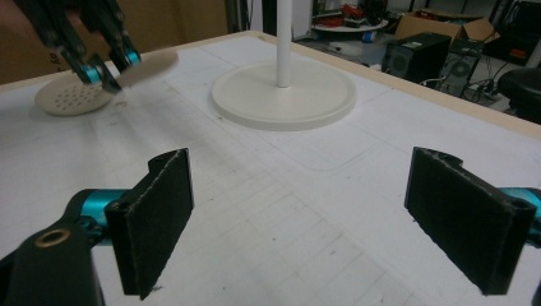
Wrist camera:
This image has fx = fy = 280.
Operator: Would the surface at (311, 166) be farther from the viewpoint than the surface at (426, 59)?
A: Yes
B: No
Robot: B
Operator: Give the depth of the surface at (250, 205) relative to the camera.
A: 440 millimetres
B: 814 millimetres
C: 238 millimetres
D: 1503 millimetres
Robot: C
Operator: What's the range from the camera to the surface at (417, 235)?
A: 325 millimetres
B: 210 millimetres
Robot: B
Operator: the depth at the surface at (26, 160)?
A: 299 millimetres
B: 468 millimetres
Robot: A
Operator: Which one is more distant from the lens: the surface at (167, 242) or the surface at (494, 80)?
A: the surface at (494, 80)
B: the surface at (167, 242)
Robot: A
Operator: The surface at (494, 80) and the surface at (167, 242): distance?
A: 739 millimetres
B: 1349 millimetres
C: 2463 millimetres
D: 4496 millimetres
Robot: C
